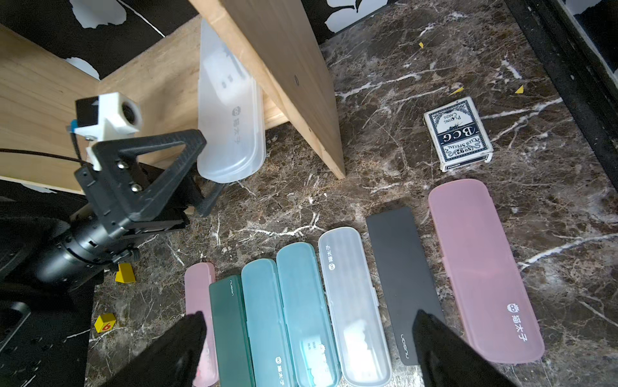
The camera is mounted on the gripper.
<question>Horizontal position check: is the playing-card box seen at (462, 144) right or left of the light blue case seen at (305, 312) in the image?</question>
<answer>right</answer>
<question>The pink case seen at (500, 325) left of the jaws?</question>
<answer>no</answer>
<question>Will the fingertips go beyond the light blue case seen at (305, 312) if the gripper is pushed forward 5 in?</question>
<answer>no</answer>
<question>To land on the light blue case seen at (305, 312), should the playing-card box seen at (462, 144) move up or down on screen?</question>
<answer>down</answer>
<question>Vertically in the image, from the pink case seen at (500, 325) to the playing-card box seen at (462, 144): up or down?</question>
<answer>up</answer>
